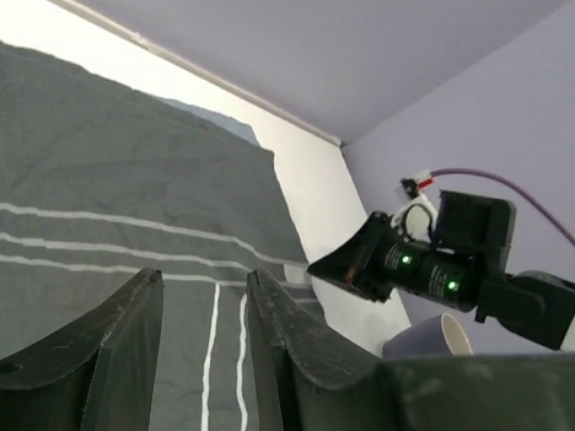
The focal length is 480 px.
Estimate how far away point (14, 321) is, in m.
0.349
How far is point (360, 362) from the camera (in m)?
0.074
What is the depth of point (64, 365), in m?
0.073
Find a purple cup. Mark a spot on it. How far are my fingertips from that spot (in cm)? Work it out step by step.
Where the fingertips would meet: at (204, 272), depth ≈ 14.9 cm
Purple cup: at (439, 335), depth ≈ 66.3 cm
Ahead = object depth − fingertip depth = 66.3 − 14.9 = 51.4 cm
Right of the fingertips ≈ 30.5 cm
Down from the fingertips ≈ 14.5 cm
Distance = √(ahead² + right² + down²) = √(51.4² + 30.5² + 14.5²) = 61.5 cm
